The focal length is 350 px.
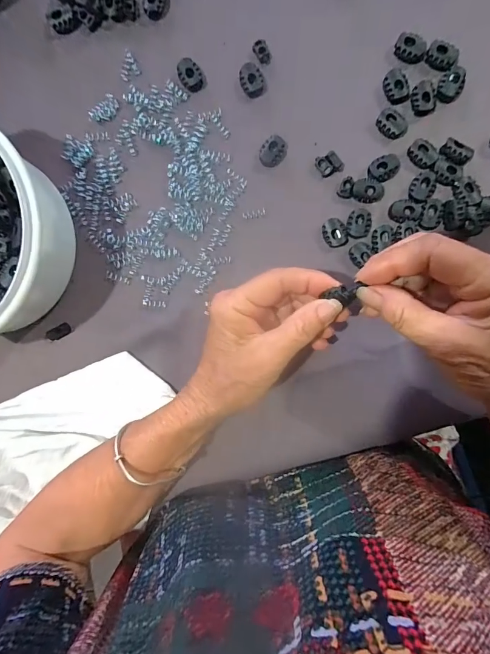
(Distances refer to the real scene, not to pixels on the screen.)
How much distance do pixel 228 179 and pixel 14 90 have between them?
191mm

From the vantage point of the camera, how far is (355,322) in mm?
286

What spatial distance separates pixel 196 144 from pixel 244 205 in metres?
0.061

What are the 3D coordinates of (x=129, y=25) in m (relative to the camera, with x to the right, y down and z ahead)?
(-0.092, -0.239, 0.281)

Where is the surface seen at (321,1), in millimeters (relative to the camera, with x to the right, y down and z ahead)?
(58, -246, 268)

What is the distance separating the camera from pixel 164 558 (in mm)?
245

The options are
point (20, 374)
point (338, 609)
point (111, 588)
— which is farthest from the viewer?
point (20, 374)

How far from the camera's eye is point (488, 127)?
267 mm

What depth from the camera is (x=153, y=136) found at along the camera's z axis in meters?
0.283

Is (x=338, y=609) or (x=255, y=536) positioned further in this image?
(x=255, y=536)

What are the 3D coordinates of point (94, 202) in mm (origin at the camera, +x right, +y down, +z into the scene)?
(-123, -102, 290)

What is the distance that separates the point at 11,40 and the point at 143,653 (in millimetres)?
440

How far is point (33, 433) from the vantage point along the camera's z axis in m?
0.301

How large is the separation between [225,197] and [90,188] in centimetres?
11.1

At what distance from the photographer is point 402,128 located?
0.873ft

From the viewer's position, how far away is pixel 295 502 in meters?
0.263

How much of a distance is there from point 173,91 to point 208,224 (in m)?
0.107

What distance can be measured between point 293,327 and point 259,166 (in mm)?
142

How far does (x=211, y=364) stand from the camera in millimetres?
237

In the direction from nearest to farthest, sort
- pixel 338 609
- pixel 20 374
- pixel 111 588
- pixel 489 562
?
pixel 338 609 → pixel 489 562 → pixel 111 588 → pixel 20 374

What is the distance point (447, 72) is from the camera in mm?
261

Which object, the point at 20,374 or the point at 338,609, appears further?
the point at 20,374

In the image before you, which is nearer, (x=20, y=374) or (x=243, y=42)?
(x=243, y=42)
